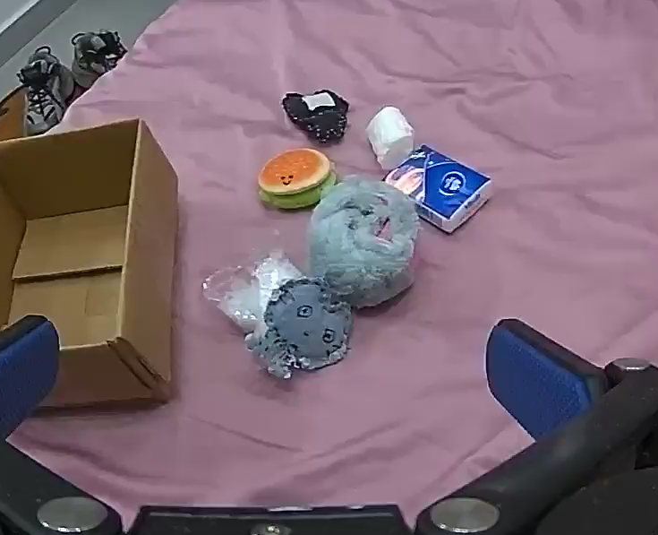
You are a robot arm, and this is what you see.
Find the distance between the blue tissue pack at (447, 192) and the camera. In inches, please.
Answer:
19.8 in
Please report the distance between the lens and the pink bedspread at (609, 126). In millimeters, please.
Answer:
547 mm
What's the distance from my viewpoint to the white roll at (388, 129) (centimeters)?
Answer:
54.5 cm
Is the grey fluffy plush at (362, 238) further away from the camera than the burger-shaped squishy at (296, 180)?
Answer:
no
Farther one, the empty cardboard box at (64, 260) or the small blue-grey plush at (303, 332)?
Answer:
the empty cardboard box
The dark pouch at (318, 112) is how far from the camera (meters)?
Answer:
0.587 m
